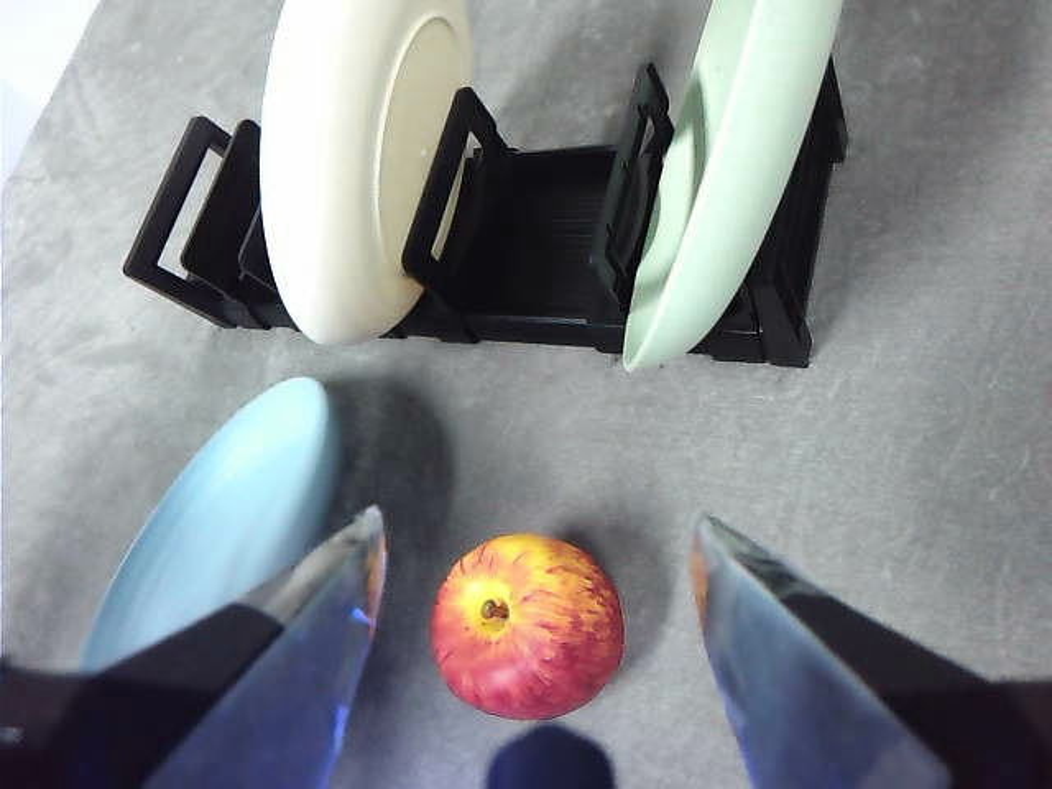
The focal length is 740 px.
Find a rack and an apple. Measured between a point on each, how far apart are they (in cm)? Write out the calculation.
Rack: at (526, 232), depth ≈ 42.1 cm
Apple: at (526, 627), depth ≈ 26.9 cm
Gap in the image plane ≈ 17.6 cm
Depth gap = 42.1 − 26.9 = 15.2 cm
Distance = √(gap in the image plane² + depth gap²) = √(17.6² + 15.2²) = 23.3 cm
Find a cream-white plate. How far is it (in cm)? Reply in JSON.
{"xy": [354, 155], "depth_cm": 28.2}
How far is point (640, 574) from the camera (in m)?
0.33
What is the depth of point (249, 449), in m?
0.44
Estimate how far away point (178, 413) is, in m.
0.51
